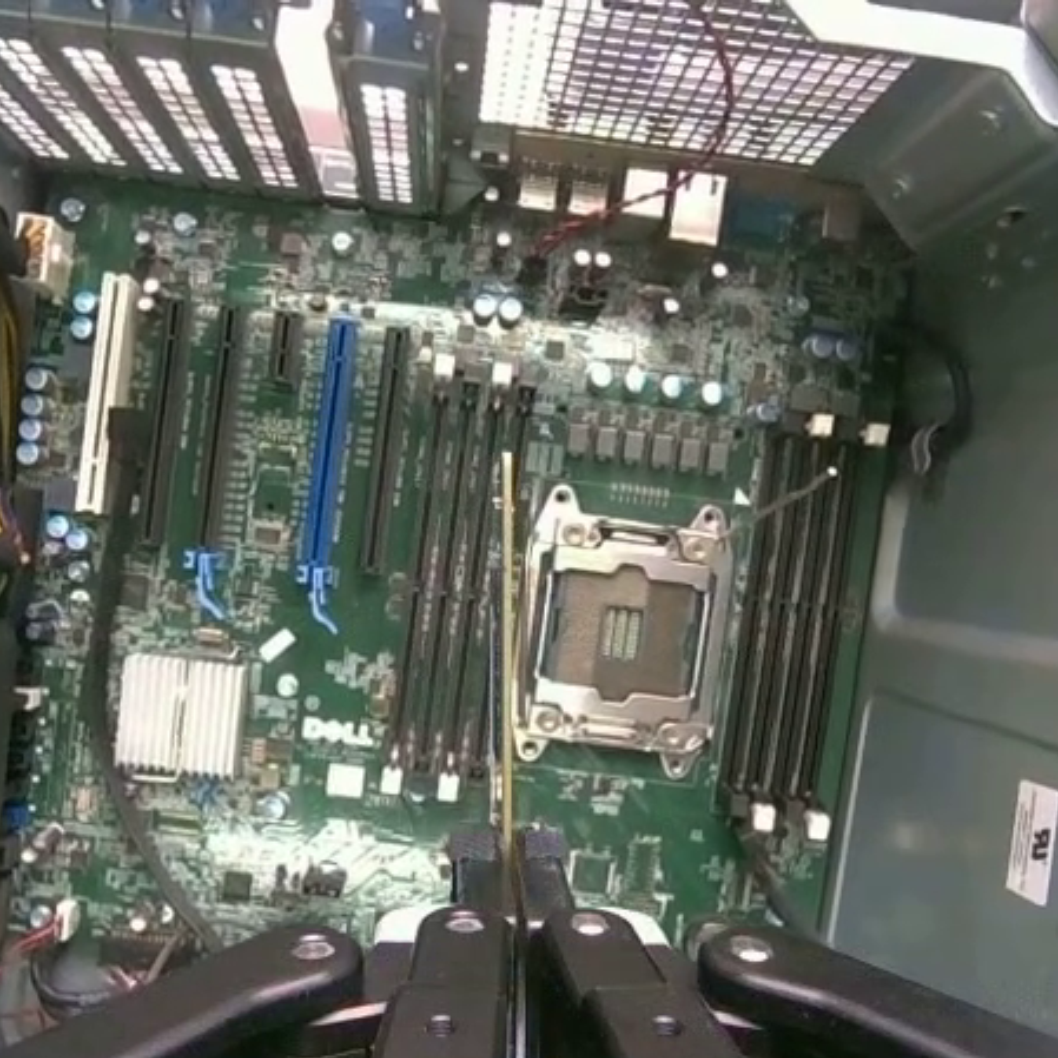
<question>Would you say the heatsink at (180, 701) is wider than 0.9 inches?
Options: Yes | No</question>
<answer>Yes</answer>
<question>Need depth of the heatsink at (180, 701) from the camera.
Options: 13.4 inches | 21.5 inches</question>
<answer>13.4 inches</answer>
